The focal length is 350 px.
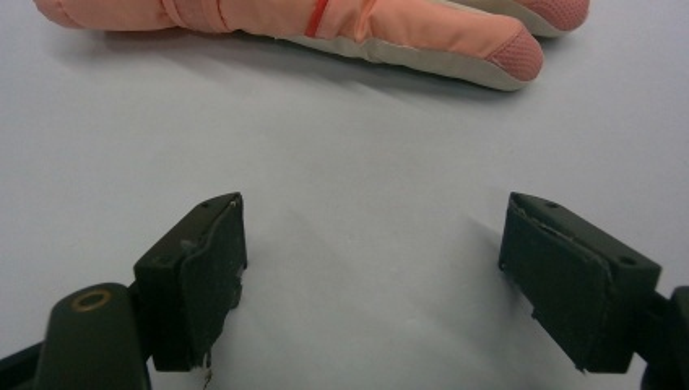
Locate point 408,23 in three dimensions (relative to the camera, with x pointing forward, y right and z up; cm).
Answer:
(13.0, 2.4, 6.3)

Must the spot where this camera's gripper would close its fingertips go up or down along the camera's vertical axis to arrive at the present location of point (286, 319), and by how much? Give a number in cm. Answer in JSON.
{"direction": "down", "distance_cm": 3.0}

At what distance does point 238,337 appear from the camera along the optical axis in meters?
0.10

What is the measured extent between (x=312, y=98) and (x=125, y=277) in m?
0.09

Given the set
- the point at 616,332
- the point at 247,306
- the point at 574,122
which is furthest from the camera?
the point at 574,122

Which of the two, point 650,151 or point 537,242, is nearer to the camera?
point 537,242

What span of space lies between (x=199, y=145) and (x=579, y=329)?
127 mm

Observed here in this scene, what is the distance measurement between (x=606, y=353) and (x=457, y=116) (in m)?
0.10

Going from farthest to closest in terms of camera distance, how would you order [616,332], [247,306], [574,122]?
[574,122]
[247,306]
[616,332]

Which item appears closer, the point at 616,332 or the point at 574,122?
the point at 616,332

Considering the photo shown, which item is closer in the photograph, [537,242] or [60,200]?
[537,242]

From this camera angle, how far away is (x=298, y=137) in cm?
13.5

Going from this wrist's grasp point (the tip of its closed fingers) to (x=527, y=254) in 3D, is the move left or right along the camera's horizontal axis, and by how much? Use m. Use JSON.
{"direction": "right", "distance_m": 0.034}

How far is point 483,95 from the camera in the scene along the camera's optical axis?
147mm

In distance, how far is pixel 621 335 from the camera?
0.06 m

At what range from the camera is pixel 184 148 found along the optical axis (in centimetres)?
13.1

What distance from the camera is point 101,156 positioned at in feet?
0.42

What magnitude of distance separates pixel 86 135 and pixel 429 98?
0.444ft

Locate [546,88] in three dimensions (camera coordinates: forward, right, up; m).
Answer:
(0.150, 0.087, 0.045)

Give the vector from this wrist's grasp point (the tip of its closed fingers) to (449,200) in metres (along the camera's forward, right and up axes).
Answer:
(0.011, 0.028, 0.004)

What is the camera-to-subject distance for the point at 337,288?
0.356ft

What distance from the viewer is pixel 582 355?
0.06m

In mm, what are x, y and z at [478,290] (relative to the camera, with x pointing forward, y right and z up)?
(109, 42, -30)

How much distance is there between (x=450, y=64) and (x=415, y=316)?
0.311 feet

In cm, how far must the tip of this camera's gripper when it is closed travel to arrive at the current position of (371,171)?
2.2

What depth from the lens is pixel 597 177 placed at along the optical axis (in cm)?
13.2

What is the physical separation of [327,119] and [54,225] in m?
0.10
